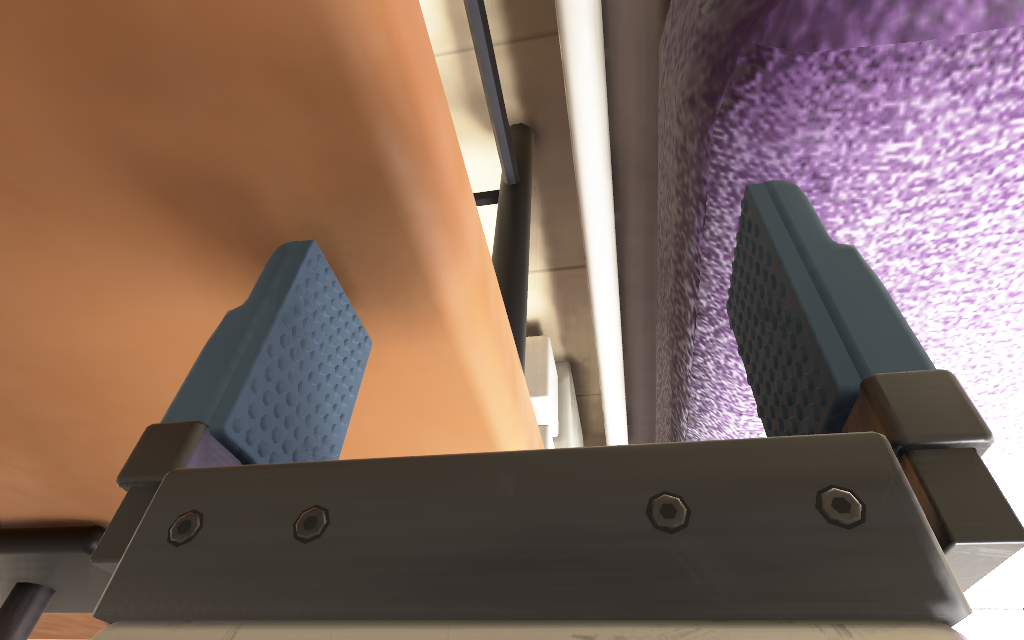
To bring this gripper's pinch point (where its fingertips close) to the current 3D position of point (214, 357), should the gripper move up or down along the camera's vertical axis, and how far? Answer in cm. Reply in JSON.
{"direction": "down", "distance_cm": 1.8}

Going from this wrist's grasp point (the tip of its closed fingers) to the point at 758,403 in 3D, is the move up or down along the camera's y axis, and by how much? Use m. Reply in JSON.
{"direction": "down", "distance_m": 0.029}

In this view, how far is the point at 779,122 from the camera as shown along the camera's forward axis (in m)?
0.30

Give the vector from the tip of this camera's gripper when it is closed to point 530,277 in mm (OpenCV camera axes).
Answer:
(37, -84, 1065)

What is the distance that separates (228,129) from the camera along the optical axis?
0.12 meters

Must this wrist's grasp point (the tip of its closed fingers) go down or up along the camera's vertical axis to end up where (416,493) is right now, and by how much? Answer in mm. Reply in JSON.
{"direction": "down", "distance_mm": 33}

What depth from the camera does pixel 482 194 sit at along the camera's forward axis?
82.8 centimetres

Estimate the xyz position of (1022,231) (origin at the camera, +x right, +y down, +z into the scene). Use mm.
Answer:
(301, -52, 316)

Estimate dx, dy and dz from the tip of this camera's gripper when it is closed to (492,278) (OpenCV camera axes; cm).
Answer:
(-1.1, -0.3, 5.3)

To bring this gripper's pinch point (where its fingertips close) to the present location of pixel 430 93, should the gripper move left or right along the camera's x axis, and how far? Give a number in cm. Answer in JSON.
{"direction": "left", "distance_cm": 2.4}

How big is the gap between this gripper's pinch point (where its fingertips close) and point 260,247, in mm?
73

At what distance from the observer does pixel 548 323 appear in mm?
1303

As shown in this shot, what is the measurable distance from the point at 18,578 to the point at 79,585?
34 mm

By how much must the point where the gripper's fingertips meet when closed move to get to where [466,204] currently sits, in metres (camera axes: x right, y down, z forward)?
(-0.017, -0.023, 0.025)

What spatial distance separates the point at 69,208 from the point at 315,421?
3.45 inches

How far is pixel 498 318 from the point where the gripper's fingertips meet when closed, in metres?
0.06

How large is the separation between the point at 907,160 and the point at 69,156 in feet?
1.17

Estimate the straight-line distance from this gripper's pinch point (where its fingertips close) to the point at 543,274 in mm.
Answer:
1063

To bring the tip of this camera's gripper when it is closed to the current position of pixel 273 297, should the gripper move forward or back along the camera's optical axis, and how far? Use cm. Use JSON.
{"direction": "back", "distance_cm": 1.9}

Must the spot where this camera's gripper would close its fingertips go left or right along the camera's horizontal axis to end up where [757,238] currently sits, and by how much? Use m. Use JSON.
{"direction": "right", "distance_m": 0.044}
